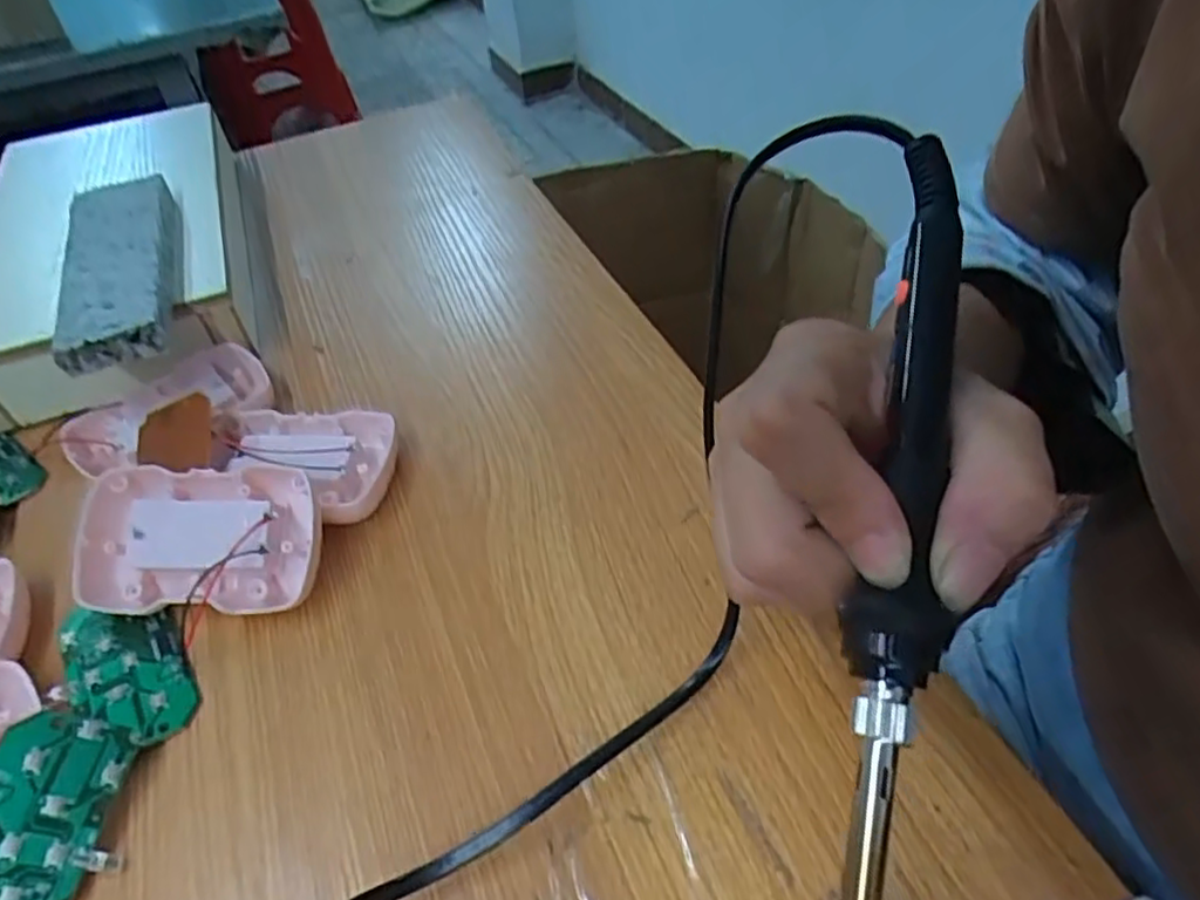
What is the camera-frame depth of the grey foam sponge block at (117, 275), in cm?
37.7
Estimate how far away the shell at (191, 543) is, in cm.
29.2
